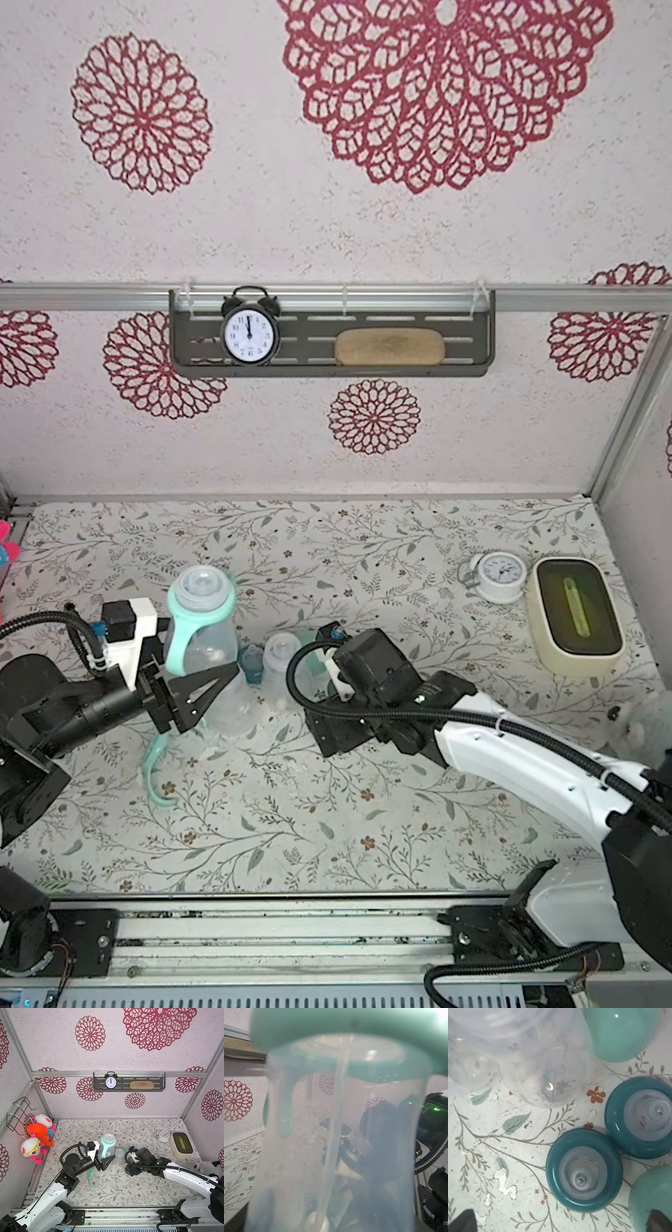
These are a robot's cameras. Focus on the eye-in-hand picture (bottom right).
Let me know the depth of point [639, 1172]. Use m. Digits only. 0.183
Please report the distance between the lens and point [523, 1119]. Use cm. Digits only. 20.2
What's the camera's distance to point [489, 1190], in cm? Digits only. 20.1
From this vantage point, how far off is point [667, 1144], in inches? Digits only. 6.5
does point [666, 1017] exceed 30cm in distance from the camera No
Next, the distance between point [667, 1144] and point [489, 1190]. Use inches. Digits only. 6.6
